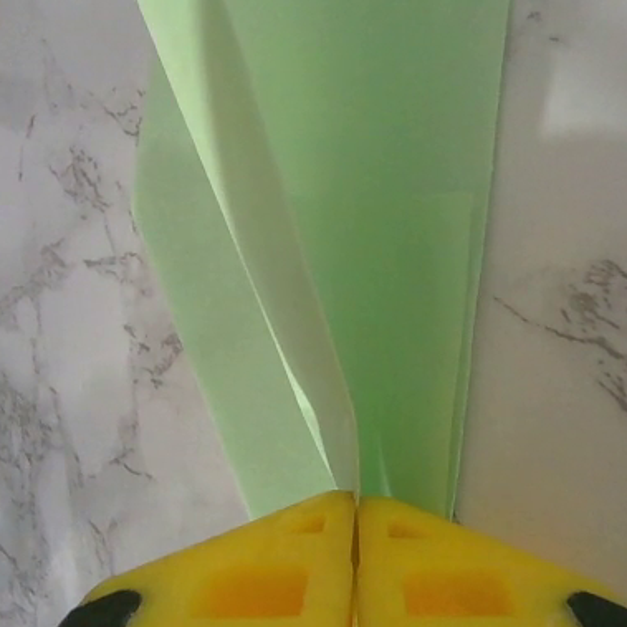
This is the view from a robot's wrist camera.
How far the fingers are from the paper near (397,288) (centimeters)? Around 3.5 centimeters, I'd say.
